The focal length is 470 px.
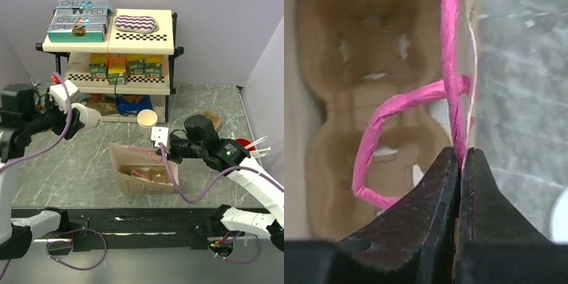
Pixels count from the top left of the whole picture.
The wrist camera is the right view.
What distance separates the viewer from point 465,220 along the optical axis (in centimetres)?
9.0

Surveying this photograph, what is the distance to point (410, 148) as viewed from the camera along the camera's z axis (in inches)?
14.33

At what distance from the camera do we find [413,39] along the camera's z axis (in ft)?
1.14

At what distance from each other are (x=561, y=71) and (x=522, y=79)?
0.04m

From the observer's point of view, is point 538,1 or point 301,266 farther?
point 538,1

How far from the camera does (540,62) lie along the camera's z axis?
1.407ft

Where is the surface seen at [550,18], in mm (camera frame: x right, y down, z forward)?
(119, -118, 431)

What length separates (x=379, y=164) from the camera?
0.36m

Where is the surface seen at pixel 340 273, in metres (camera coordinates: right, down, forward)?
(-0.006, 0.010, 0.037)

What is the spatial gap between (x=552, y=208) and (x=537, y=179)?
0.03m

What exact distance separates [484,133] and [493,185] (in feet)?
1.03

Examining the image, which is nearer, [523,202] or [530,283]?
[530,283]

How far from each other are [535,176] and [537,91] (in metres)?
0.08

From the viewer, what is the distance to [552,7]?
0.43 m

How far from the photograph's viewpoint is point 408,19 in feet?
1.13

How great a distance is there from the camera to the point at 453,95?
12.1cm
